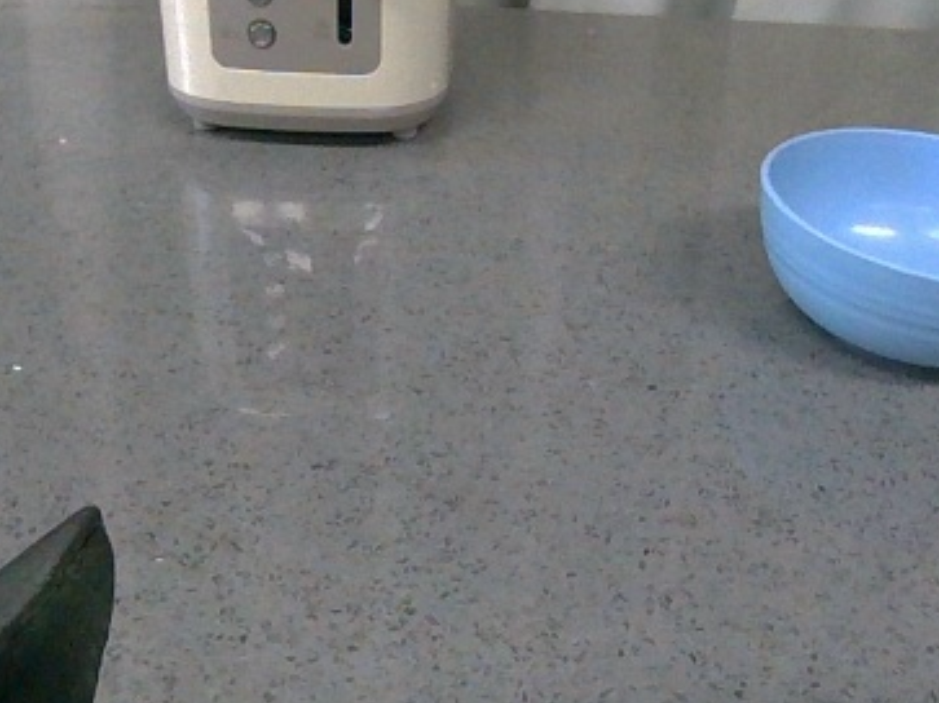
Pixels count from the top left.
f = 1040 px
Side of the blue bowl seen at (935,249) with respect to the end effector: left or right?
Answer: right
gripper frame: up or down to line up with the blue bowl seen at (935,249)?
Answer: down
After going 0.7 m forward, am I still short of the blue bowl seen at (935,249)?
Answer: no
